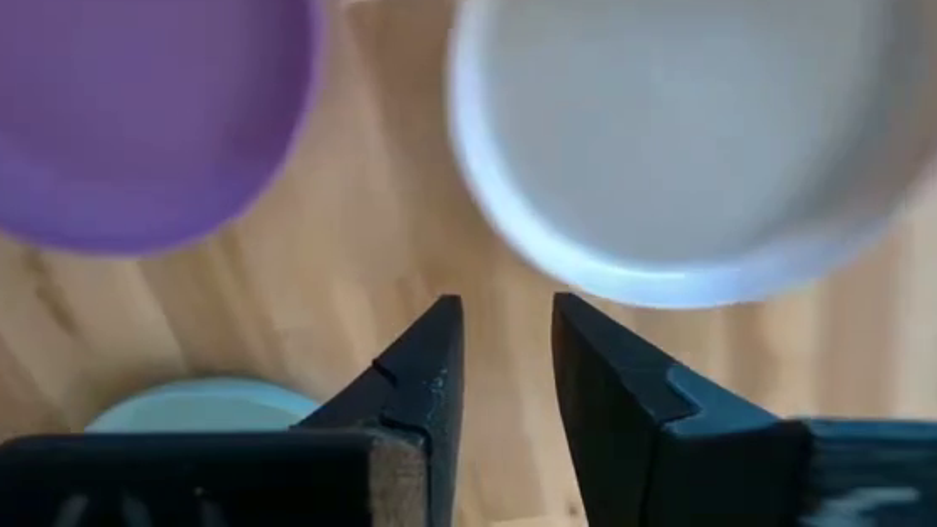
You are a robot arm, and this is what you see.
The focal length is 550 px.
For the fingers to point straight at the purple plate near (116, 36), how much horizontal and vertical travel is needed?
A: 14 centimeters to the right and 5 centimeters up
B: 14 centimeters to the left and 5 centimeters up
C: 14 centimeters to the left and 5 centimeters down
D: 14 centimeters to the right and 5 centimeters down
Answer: B
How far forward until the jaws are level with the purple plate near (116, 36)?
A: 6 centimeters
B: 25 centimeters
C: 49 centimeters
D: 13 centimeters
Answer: D
